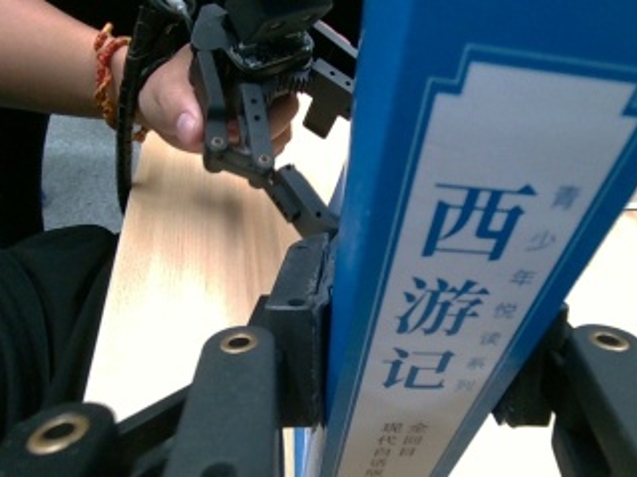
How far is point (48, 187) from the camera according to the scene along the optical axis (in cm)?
137.1

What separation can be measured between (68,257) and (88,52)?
156 millimetres

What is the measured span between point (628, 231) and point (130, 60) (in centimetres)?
42.2

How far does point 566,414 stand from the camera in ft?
0.220

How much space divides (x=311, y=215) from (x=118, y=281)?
0.148 metres

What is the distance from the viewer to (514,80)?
0.123ft

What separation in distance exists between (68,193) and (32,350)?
121.2cm

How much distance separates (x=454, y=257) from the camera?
0.052m

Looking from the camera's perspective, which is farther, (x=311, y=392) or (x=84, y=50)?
(x=84, y=50)

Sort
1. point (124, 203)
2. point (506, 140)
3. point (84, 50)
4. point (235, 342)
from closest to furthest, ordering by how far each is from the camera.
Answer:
point (506, 140) < point (235, 342) < point (84, 50) < point (124, 203)

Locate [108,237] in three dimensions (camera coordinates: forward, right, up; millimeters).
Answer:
(392, -180, 1)

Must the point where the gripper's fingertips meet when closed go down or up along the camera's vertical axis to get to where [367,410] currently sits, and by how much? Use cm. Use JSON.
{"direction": "down", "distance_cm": 2.3}

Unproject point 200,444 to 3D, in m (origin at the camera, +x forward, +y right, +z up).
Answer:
(0.052, -0.014, -0.024)

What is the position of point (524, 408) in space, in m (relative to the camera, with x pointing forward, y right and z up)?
(0.075, 0.037, -0.031)

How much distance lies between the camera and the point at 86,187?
138.7cm

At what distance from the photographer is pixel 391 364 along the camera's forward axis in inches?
2.56

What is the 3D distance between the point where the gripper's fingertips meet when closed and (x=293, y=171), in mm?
113

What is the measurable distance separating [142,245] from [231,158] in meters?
0.131

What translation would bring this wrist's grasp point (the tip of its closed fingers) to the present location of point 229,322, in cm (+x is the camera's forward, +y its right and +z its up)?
(15.3, -7.2, -4.4)

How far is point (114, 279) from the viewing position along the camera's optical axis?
0.282 m

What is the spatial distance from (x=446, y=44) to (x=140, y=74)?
0.274 m

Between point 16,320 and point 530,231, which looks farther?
point 16,320

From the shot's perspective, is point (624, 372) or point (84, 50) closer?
point (624, 372)

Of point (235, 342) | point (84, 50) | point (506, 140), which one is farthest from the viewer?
point (84, 50)

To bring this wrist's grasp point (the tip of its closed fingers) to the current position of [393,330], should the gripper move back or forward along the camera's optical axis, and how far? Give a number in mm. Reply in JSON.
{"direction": "back", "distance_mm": 51}

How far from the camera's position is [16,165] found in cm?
46.6

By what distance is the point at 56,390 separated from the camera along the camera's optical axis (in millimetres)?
285
